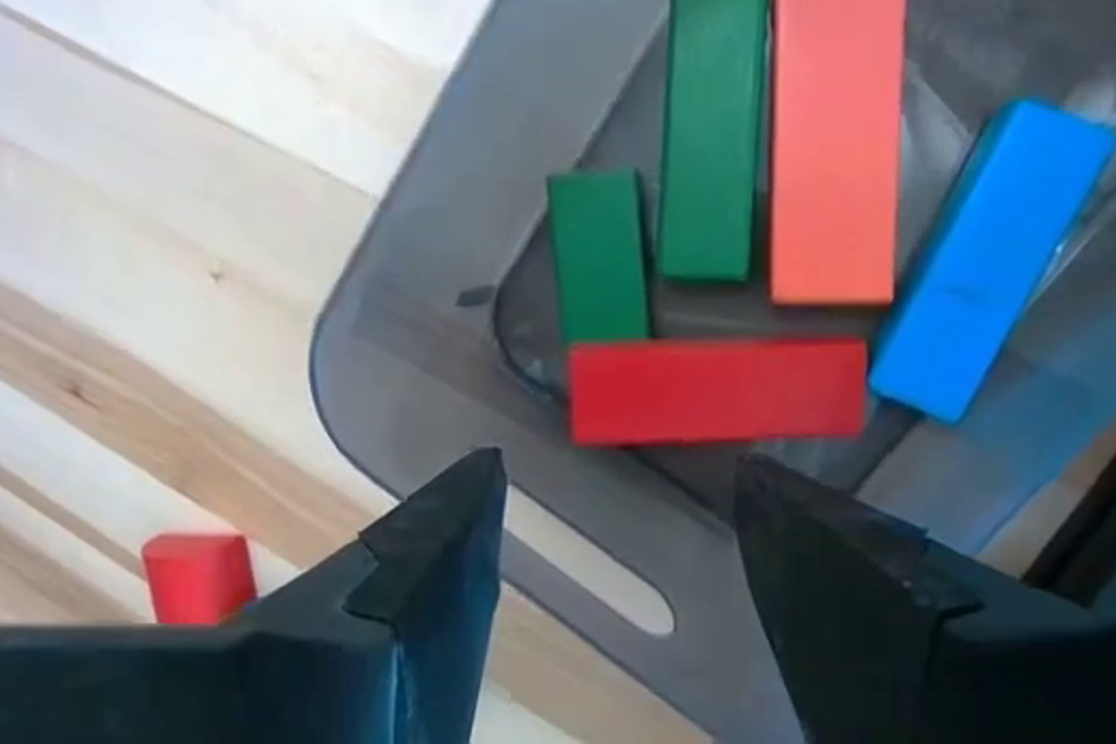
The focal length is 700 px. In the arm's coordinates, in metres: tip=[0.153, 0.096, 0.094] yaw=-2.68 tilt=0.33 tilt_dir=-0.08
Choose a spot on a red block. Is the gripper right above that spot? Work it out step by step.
Red block: at (662, 391)
Going straight down, the gripper lands at: (676, 382)
Gap right in the picture ~ -0.003 m
Gap up in the picture ~ -0.002 m
Picture right, in the arm's axes = (cos(yaw), sin(yaw)) = (cos(-2.68), sin(-2.68)) = (-0.895, -0.445)
Picture up, in the arm's axes = (-sin(yaw), cos(yaw)) = (0.445, -0.895)
Move = gap right * picture right + gap up * picture up = -0.003 * (-0.895, -0.445) + (-0.002) * (0.445, -0.895) = (0.002, 0.003) m
New position = tip + move = (0.153, 0.096) + (0.002, 0.003) = (0.155, 0.099) m
Length of the move = sqrt(0.002**2 + 0.003**2) = 0.004 m
Lined up (within 0.02 m)? 0.004 < 0.02, so yes
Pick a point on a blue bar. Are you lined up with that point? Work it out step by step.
Blue bar: at (1041, 154)
Going straight down, the gripper lands at: (676, 382)
Gap right in the picture ~ 0.080 m
Gap up in the picture ~ 0.055 m
Picture right, in the arm's axes = (cos(yaw), sin(yaw)) = (cos(-2.68), sin(-2.68)) = (-0.895, -0.445)
Picture up, in the arm's axes = (-sin(yaw), cos(yaw)) = (0.445, -0.895)
Move = gap right * picture right + gap up * picture up = 0.080 * (-0.895, -0.445) + 0.055 * (0.445, -0.895) = (-0.047, -0.085) m
New position = tip + move = (0.153, 0.096) + (-0.047, -0.085) = (0.106, 0.011) m
Length of the move = sqrt((-0.047)**2 + (-0.085)**2) = 0.097 m
Lined up (within 0.02 m)? 0.097 >= 0.02, so no
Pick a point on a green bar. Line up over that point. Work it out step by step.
Green bar: at (720, 3)
Going straight down, the gripper lands at: (676, 382)
Gap right in the picture ~ 0.007 m
Gap up in the picture ~ 0.093 m
Picture right, in the arm's axes = (cos(yaw), sin(yaw)) = (cos(-2.68), sin(-2.68)) = (-0.895, -0.445)
Picture up, in the arm's axes = (-sin(yaw), cos(yaw)) = (0.445, -0.895)
Move = gap right * picture right + gap up * picture up = 0.007 * (-0.895, -0.445) + 0.093 * (0.445, -0.895) = (0.035, -0.086) m
New position = tip + move = (0.153, 0.096) + (0.035, -0.086) = (0.188, 0.010) m
Length of the move = sqrt(0.035**2 + (-0.086)**2) = 0.093 m
Already lined up (within 0.02 m)? 0.093 >= 0.02, so no
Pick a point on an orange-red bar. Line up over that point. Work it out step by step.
Orange-red bar: at (839, 3)
Going straight down, the gripper lands at: (676, 382)
Gap right in the picture ~ 0.034 m
Gap up in the picture ~ 0.090 m
Picture right, in the arm's axes = (cos(yaw), sin(yaw)) = (cos(-2.68), sin(-2.68)) = (-0.895, -0.445)
Picture up, in the arm's axes = (-sin(yaw), cos(yaw)) = (0.445, -0.895)
Move = gap right * picture right + gap up * picture up = 0.034 * (-0.895, -0.445) + 0.090 * (0.445, -0.895) = (0.010, -0.096) m
New position = tip + move = (0.153, 0.096) + (0.010, -0.096) = (0.163, 0.000) m
Length of the move = sqrt(0.010**2 + (-0.096)**2) = 0.097 m
Already lined up (within 0.02 m)? 0.097 >= 0.02, so no
